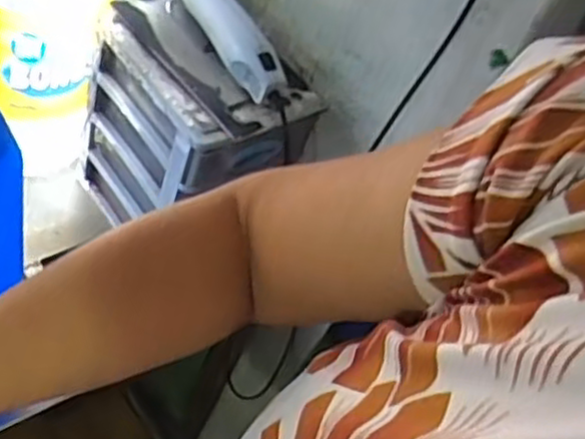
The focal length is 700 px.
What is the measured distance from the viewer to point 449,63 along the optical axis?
657 millimetres

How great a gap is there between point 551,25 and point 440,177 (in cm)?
38.5

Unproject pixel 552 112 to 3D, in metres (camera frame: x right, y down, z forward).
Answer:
(0.080, -0.033, 0.259)

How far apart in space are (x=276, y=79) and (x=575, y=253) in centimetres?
54.0

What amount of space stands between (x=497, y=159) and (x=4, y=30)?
2.078ft

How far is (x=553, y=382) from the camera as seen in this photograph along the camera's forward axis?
20.8 cm

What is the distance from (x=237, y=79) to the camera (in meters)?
0.75

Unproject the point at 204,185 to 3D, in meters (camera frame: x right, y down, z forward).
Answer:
(-0.093, -0.033, 0.725)

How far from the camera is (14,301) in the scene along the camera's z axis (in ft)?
1.01

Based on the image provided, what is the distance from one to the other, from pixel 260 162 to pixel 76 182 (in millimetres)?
330

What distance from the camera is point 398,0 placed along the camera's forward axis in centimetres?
68.9

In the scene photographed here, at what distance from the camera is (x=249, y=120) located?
2.416 feet

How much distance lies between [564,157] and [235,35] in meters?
0.55

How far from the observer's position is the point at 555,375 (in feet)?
0.68

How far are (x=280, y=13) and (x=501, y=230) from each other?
608mm

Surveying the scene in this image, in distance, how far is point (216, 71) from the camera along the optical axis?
2.503 ft

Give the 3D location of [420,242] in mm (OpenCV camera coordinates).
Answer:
(46, 10, 288)

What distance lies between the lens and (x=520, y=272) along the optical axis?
0.789ft
